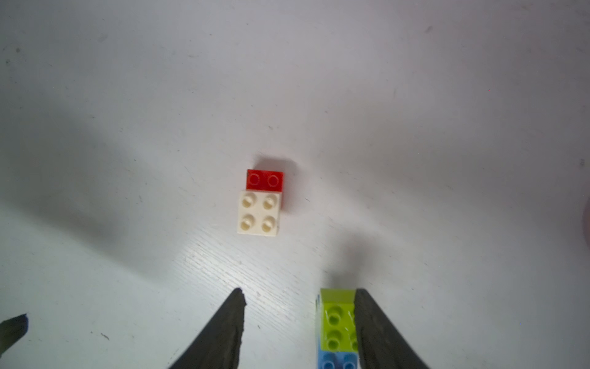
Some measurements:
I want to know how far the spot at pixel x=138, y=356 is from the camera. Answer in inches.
Looks like 8.0 inches.
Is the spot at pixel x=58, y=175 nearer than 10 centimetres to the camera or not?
no
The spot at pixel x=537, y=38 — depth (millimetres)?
185 millimetres from the camera.
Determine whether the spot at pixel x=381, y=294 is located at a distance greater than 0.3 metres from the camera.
no
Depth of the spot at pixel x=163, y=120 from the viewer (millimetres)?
Estimated at 189 millimetres.
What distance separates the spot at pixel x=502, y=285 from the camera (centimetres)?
Close to 19.7 centimetres.
